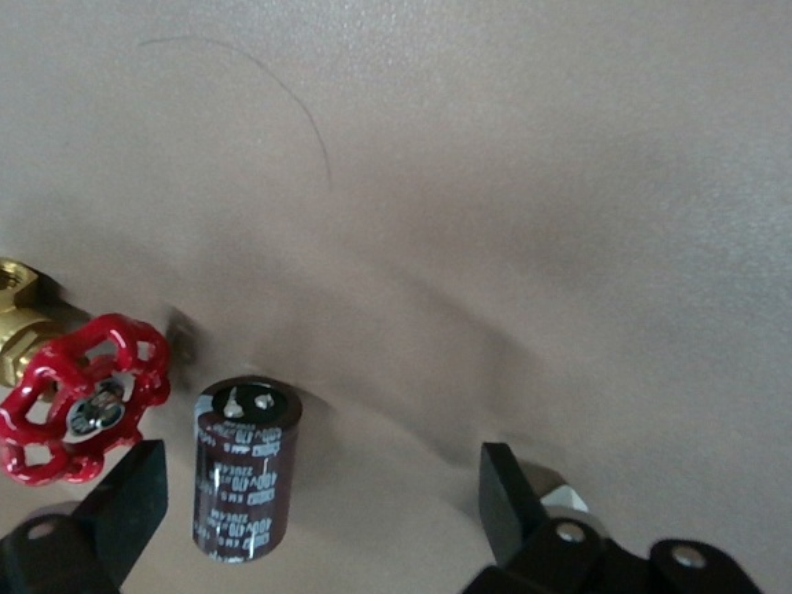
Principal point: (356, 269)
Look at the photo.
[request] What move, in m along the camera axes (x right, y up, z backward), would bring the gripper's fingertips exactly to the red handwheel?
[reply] (-0.059, 0.031, 0.032)
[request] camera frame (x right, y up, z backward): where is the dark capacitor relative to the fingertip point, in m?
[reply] (-0.020, 0.004, 0.020)
